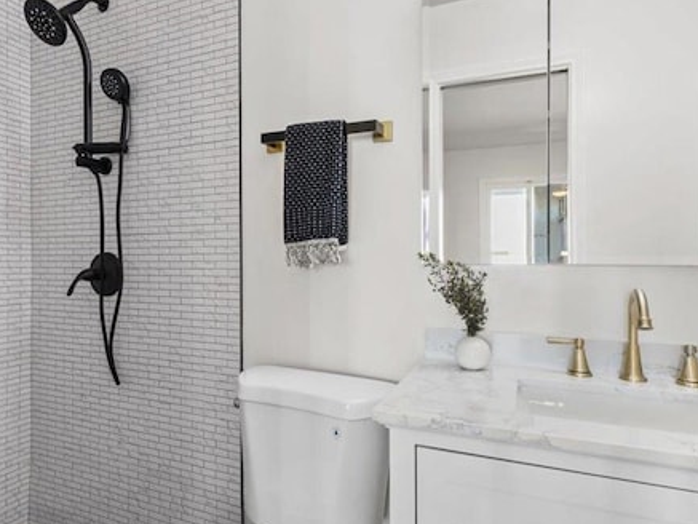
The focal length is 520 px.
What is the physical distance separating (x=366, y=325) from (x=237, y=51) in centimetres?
102

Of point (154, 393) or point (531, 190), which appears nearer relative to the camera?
point (531, 190)

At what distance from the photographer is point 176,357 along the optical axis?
73.9 inches

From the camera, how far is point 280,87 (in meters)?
1.69

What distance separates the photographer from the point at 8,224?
2.10 meters

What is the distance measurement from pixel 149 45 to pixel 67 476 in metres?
1.76

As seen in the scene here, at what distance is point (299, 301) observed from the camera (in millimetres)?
1681

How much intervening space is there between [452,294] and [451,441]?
1.55ft

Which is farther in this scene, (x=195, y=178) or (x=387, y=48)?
(x=195, y=178)

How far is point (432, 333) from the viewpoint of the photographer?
1510 millimetres

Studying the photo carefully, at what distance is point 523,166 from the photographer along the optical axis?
1.43 meters

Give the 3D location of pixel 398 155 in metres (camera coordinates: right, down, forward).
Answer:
(0.14, -0.31, 1.54)

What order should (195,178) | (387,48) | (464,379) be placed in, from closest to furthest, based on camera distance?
(464,379) → (387,48) → (195,178)

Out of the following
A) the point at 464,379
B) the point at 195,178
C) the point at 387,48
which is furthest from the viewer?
the point at 195,178

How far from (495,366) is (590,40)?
0.88 metres

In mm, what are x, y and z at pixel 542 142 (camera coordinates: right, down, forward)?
(512, -317, 1409)

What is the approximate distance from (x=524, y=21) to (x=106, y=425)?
2.02 m

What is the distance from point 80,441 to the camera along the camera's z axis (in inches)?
81.2

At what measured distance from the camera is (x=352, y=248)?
5.26 ft

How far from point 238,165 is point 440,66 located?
73 cm

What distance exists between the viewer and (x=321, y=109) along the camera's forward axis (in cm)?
164

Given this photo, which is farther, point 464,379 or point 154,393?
point 154,393

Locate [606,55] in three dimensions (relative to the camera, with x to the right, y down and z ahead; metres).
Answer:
(0.65, -0.52, 1.35)
